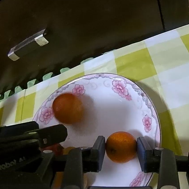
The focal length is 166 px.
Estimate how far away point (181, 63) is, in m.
0.216
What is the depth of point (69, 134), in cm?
21.8
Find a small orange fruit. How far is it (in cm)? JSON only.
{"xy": [121, 148], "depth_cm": 13.3}
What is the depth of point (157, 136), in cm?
14.2
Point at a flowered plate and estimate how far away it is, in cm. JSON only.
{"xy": [149, 103], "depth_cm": 16.8}
